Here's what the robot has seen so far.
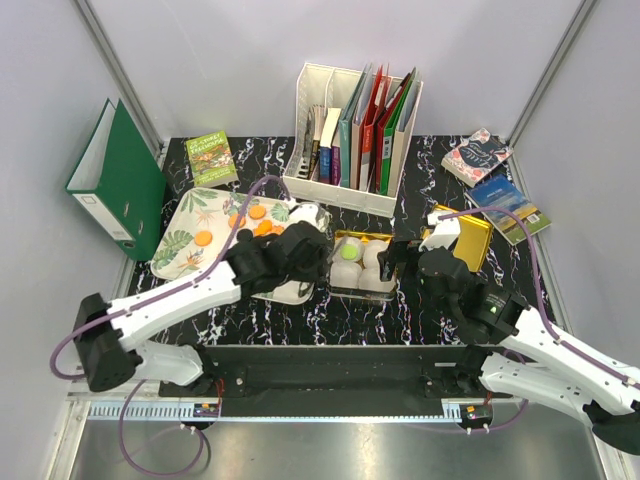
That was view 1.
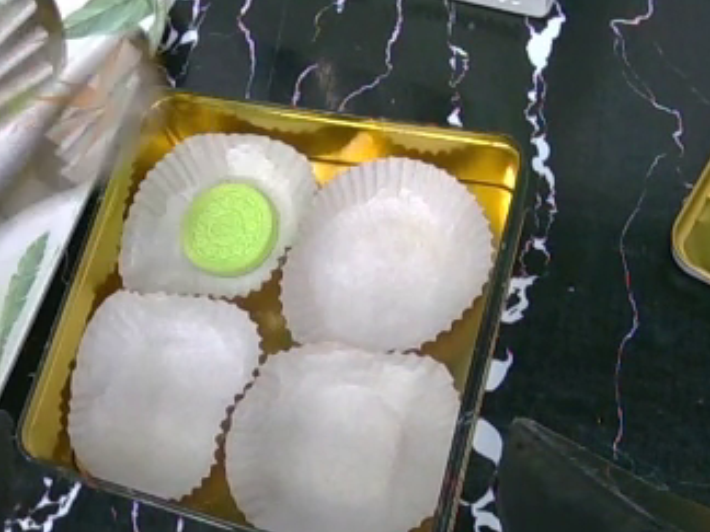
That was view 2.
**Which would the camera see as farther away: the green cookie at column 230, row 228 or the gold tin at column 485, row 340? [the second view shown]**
The green cookie

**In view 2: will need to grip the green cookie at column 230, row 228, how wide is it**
0.045 metres

